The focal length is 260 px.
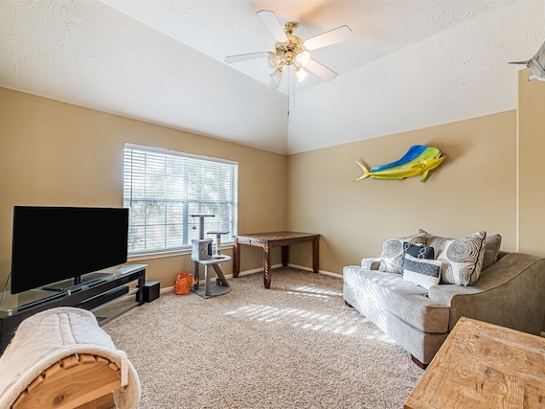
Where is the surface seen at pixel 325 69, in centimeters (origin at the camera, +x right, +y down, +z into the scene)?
(49, -126, 242)

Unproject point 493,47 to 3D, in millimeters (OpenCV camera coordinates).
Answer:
(2069, -1469, 2381)

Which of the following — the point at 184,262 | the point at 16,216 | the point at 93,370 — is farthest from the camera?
the point at 184,262

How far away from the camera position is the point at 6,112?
8.54 feet

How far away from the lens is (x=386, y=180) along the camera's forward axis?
3860 millimetres

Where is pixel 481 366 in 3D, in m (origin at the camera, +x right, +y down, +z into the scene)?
(0.81, 0.63, 0.99)

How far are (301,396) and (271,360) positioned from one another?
0.43 meters

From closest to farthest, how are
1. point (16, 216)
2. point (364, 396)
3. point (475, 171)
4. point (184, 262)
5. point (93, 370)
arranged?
point (93, 370) < point (364, 396) < point (16, 216) < point (475, 171) < point (184, 262)

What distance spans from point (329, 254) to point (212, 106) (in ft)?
10.0

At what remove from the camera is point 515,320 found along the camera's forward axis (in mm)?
2002

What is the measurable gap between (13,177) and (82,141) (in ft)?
2.36

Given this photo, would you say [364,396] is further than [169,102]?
No

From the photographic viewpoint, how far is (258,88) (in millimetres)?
3696

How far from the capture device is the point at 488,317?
6.36 ft

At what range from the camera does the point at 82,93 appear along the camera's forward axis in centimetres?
289

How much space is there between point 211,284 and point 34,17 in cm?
345

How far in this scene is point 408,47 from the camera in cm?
269

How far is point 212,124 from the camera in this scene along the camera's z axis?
3.98 meters

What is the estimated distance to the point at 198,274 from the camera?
151 inches

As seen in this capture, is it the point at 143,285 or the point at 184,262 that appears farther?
the point at 184,262

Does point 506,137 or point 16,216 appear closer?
point 16,216

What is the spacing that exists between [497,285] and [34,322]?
310 centimetres

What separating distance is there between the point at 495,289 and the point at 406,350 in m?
0.83
